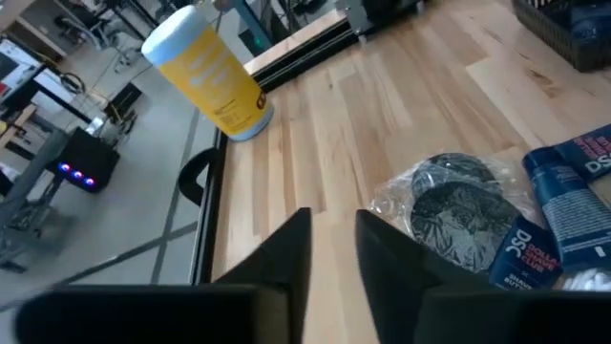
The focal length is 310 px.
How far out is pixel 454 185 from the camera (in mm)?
295

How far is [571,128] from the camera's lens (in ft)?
0.961

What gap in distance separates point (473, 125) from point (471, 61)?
0.113 m

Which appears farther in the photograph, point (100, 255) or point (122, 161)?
point (122, 161)

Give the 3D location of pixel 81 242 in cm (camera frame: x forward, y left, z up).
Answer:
(276.2, 204.0, -60.5)

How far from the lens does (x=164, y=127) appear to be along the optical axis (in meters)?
3.314

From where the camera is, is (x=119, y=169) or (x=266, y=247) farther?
(x=119, y=169)

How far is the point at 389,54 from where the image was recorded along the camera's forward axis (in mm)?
507

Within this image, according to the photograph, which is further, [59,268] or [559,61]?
[59,268]

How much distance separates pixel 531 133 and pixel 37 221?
4.034 m

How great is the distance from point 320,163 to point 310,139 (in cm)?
6.1

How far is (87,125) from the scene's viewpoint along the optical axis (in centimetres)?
383.0

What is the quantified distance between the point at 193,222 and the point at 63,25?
4.388m

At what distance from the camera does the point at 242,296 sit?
0.035 meters

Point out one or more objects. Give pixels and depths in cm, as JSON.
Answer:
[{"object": "white lid", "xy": [174, 34], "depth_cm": 43.9}, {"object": "round dark case", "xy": [449, 196], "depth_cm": 29.3}]

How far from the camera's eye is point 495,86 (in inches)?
14.37

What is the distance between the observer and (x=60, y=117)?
364.5 centimetres

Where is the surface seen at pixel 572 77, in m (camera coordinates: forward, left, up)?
(0.322, -0.278, 0.102)
